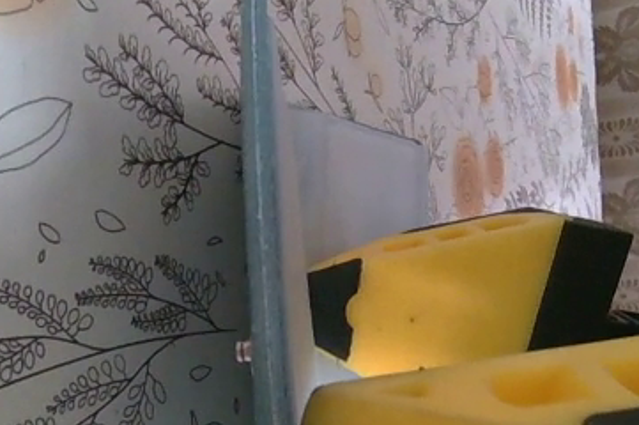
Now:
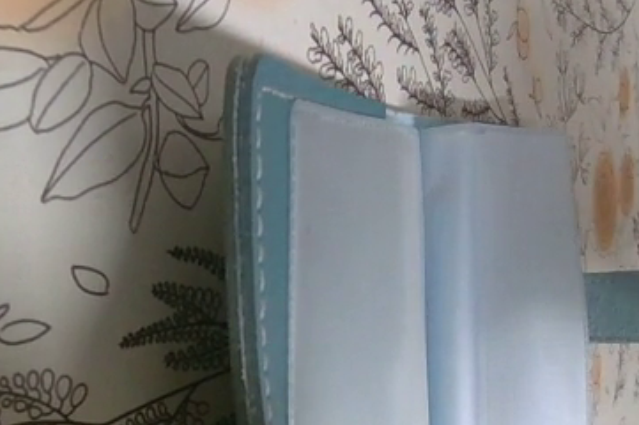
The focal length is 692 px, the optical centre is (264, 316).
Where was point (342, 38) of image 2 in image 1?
[125, 55]
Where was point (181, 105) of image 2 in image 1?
out of view
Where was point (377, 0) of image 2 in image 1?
[167, 15]
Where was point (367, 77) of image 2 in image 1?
[159, 90]
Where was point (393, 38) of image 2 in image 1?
[190, 49]
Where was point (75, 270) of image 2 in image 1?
out of view
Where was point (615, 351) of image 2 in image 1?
hidden
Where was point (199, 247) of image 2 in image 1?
out of view
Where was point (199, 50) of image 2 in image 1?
out of view
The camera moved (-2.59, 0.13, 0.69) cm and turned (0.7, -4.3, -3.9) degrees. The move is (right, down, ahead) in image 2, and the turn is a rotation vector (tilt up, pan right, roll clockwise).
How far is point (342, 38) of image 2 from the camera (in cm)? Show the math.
Same point in image 1: (125, 55)
Lens distortion: small
Corrected for the turn = (125, 55) rotated by (-0.7, 4.3, 3.9) degrees = (196, 61)
Parallax in x = 196 − 342 = -146 px
Pixels from centre = 196 − 264 = -68 px
Depth = (focal length × move right − pixels from centre × move ahead) ÷ parallax = (692 × (-2.59) − (-68) × 0.69) ÷ (-146) = (-1792.28 − (-46.92)) ÷ (-146) = -1745.36 ÷ (-146) = 12.0 cm
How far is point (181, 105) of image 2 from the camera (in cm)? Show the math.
Same point in image 1: out of view, so can't triangulate
Depth ≈ 8.9 cm
